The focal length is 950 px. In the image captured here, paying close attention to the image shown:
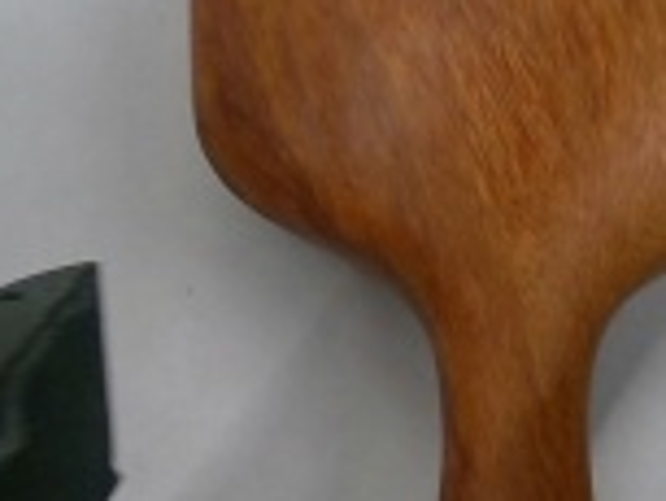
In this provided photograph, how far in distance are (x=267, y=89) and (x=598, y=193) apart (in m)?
0.036

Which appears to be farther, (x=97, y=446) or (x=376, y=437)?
(x=376, y=437)

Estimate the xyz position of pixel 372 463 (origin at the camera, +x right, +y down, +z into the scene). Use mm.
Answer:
(6, 31, 136)

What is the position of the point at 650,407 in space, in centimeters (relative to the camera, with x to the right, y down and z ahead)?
(4.7, 2.3, 13.9)

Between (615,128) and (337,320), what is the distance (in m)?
0.060

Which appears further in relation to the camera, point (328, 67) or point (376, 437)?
point (376, 437)

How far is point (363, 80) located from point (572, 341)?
34mm

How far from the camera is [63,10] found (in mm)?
169

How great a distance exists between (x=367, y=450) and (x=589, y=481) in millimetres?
51

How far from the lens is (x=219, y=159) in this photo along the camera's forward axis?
0.104 m

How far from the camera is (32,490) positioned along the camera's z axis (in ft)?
0.252

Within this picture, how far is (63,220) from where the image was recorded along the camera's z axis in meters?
0.153

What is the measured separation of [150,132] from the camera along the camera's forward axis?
0.521 ft

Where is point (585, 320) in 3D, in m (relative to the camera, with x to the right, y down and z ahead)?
(0.025, 0.007, 0.094)

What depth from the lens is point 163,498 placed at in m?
0.135

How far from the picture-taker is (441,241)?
0.095 metres

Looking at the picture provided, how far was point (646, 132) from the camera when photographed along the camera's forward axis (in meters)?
0.098

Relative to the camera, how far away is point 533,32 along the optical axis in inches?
3.89

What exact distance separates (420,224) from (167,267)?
6.4 cm

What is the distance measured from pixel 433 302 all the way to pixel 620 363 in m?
0.059

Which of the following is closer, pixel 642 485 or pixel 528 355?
pixel 528 355
